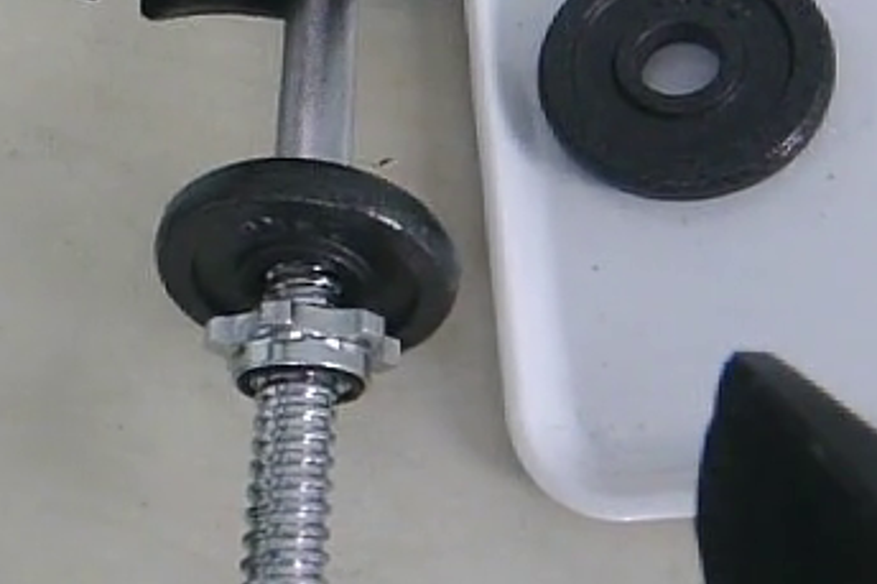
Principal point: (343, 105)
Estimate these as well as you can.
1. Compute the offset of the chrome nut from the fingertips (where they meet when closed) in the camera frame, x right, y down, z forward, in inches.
[-0.4, 0.8, 6.5]
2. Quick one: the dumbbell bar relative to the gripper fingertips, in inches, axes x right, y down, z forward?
[-0.2, -1.6, 8.7]
